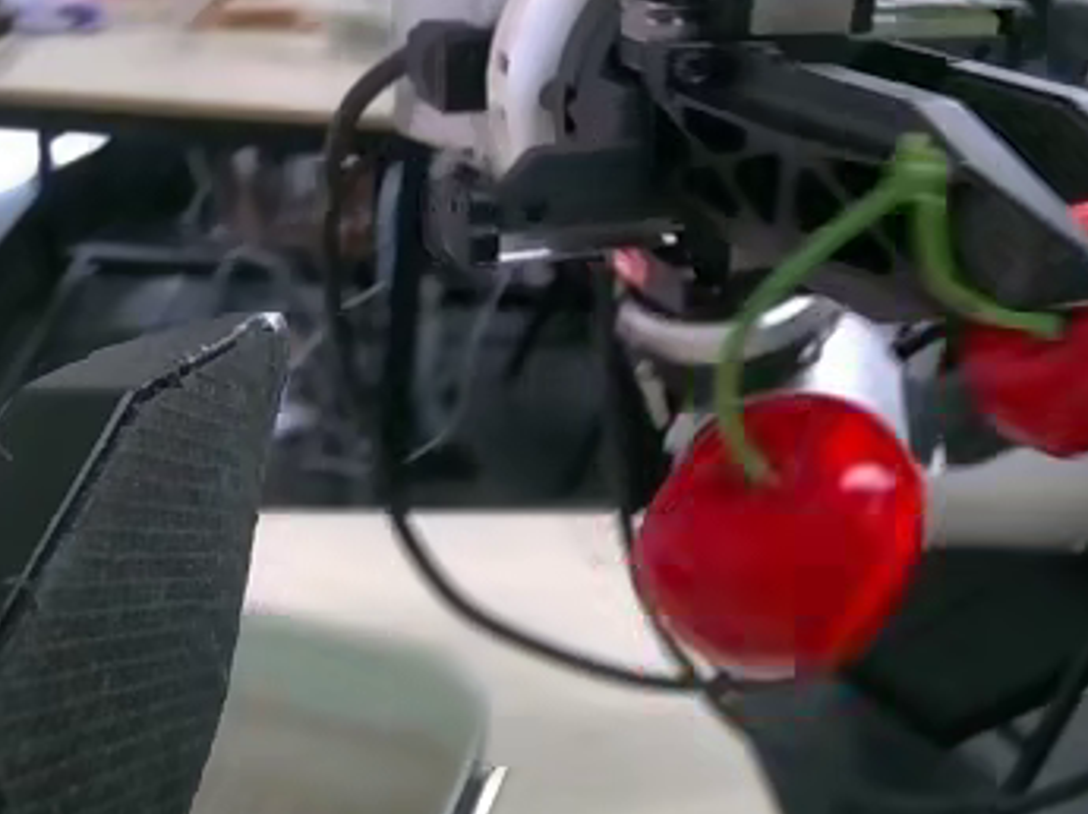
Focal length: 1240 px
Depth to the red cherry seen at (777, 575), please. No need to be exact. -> Approximately 14 centimetres
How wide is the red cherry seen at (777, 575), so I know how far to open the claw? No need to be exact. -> Approximately 3 centimetres
